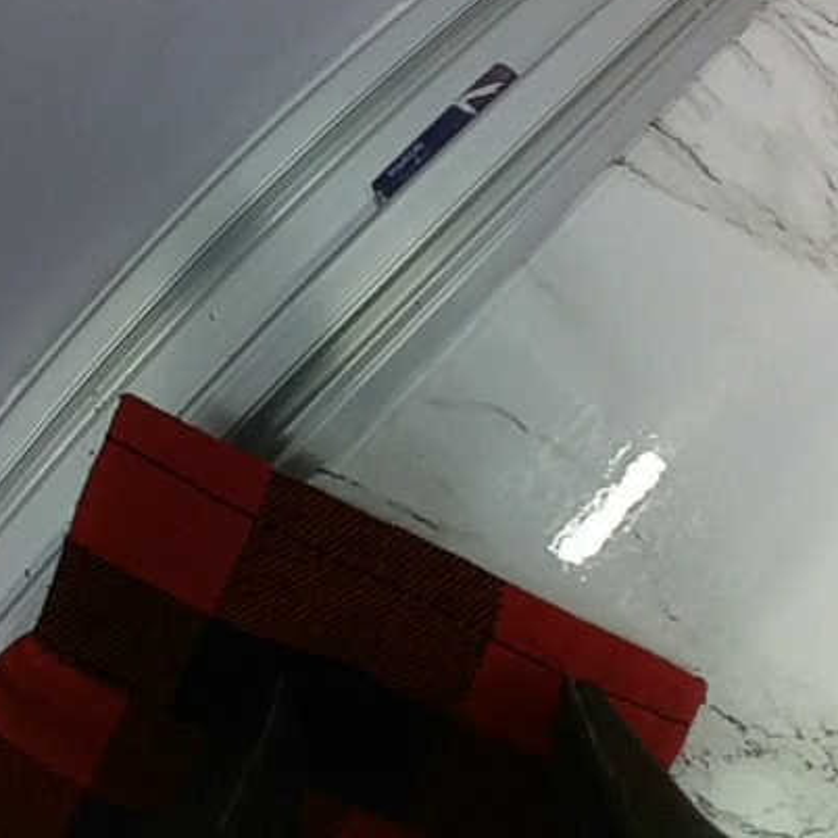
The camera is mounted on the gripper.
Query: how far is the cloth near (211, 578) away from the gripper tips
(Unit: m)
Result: From the end effector fingertips to the cloth near (211, 578) it is 0.037 m.
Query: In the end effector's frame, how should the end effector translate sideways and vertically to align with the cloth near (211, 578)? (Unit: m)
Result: To line the gripper up with the cloth near (211, 578) in its own frame, it should move 0.030 m left and 0.022 m up.
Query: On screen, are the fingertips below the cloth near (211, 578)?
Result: Yes.
